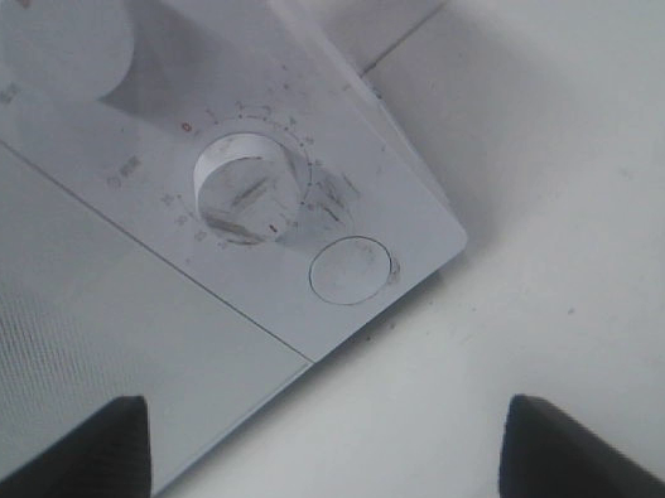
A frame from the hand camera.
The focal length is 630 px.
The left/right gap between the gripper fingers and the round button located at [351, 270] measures 14 millimetres right.
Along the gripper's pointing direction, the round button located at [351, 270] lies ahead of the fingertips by 146 millimetres.
